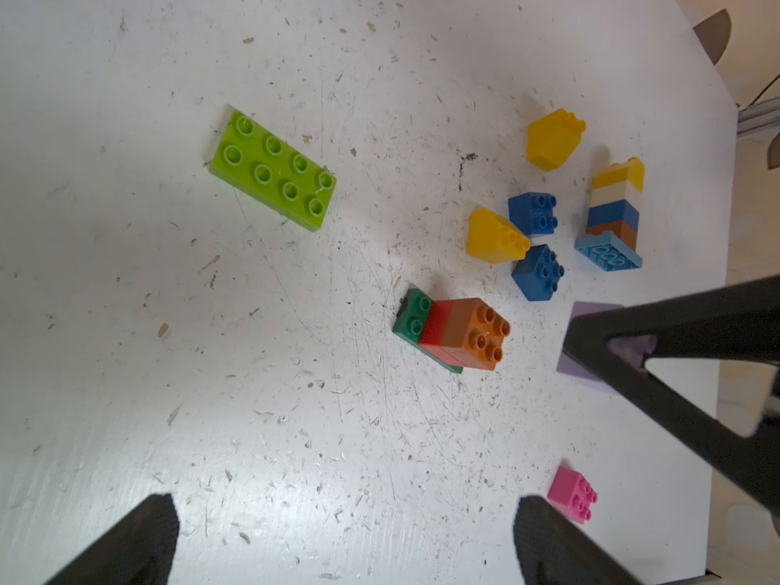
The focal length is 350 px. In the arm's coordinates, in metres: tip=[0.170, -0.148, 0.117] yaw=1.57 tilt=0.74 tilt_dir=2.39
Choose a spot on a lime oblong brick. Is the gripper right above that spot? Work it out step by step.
Lime oblong brick: pixel (258, 163)
Spot straight below the gripper: (239, 426)
Offset right in the image ≈ 0.005 m
Offset up in the image ≈ 0.128 m
Image right, in the arm's axes = (cos(yaw), sin(yaw)) = (cos(1.57), sin(1.57)) = (0.001, 1.000)
Image up, in the arm's axes = (-sin(yaw), cos(yaw)) = (-1.000, 0.001)
Move = offset right × image right + offset up × image up = 0.005 × (0.001, 1.000) + 0.128 × (-1.000, 0.001) = (-0.128, 0.005) m
Target = tip + move = (0.170, -0.148) + (-0.128, 0.005) = (0.042, -0.143) m
Distance to move = √((-0.128)² + 0.005²) = 0.128 m
Lined up (within 0.02 m)? 0.128 ≥ 0.02, so no
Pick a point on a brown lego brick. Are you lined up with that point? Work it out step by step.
Brown lego brick: pixel (479, 329)
Spot straight below the gripper: (239, 426)
Offset right in the image ≈ 0.124 m
Offset up in the image ≈ 0.047 m
Image right, in the arm's axes = (cos(yaw), sin(yaw)) = (cos(1.57), sin(1.57)) = (0.001, 1.000)
Image up, in the arm's axes = (-sin(yaw), cos(yaw)) = (-1.000, 0.001)
Move = offset right × image right + offset up × image up = 0.124 × (0.001, 1.000) + 0.047 × (-1.000, 0.001) = (-0.047, 0.124) m
Target = tip + move = (0.170, -0.148) + (-0.047, 0.124) = (0.123, -0.024) m
Distance to move = √((-0.047)² + 0.124²) = 0.133 m
Lined up (within 0.02 m)? 0.133 ≥ 0.02, so no
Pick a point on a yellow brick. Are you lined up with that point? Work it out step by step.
Yellow brick: pixel (496, 244)
Spot straight below the gripper: (239, 426)
Offset right in the image ≈ 0.172 m
Offset up in the image ≈ 0.105 m
Image right, in the arm's axes = (cos(yaw), sin(yaw)) = (cos(1.57), sin(1.57)) = (0.001, 1.000)
Image up, in the arm's axes = (-sin(yaw), cos(yaw)) = (-1.000, 0.001)
Move = offset right × image right + offset up × image up = 0.172 × (0.001, 1.000) + 0.105 × (-1.000, 0.001) = (-0.105, 0.172) m
Target = tip + move = (0.170, -0.148) + (-0.105, 0.172) = (0.065, 0.024) m
Distance to move = √((-0.105)² + 0.172²) = 0.202 m
Lined up (within 0.02 m)? 0.202 ≥ 0.02, so no
